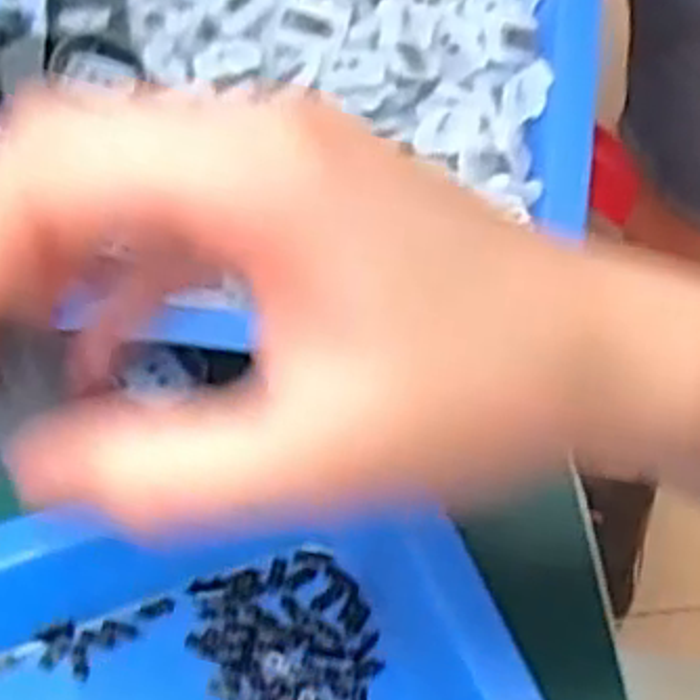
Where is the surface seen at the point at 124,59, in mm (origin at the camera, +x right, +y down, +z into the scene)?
(-67, -86, 375)

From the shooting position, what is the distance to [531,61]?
393 mm

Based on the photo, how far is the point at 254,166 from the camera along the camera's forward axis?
0.196 meters

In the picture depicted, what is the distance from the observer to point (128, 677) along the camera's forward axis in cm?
29.7

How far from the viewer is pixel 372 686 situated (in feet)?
0.974

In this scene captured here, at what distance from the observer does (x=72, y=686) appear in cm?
29.7

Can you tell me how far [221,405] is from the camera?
0.211m

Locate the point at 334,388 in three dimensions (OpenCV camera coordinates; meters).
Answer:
(-0.003, 0.006, 0.201)

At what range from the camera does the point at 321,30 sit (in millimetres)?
395

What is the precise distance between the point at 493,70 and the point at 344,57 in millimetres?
46

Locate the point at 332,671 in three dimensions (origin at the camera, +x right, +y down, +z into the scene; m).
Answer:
(-0.004, 0.079, 0.298)

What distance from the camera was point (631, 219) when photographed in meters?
1.124

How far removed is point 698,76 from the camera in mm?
689
